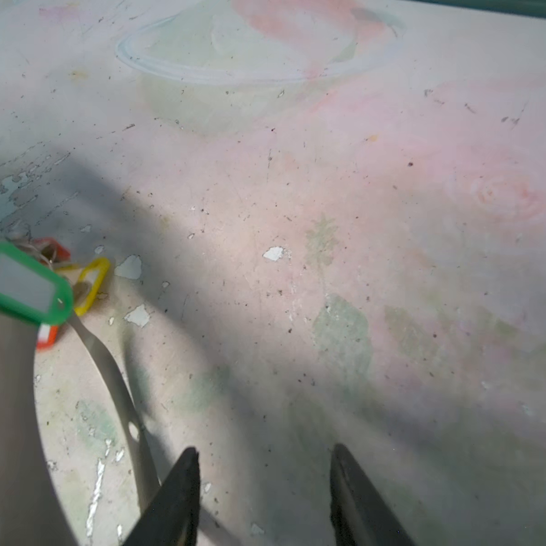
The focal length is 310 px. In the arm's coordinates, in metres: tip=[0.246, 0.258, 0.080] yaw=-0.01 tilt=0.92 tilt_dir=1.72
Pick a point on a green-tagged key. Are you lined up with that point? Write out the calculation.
Green-tagged key: at (23, 284)
Where the gripper would land if lowered vertically: (284, 452)
Error right in the picture ≈ -0.082 m
Error up in the picture ≈ 0.053 m
Picture right, in the arm's axes = (cos(yaw), sin(yaw)) = (cos(-0.01), sin(-0.01)) = (1.000, -0.010)
Picture up, in the arm's axes = (-sin(yaw), cos(yaw)) = (0.010, 1.000)
Move = error right × picture right + error up × picture up = -0.082 × (1.000, -0.010) + 0.053 × (0.010, 1.000) = (-0.081, 0.054) m
Goal = tip + move = (0.246, 0.258) + (-0.081, 0.054) = (0.165, 0.312) m
Length of the move = √((-0.081)² + 0.054²) = 0.097 m
Lined up (within 0.02 m)? 0.097 ≥ 0.02, so no
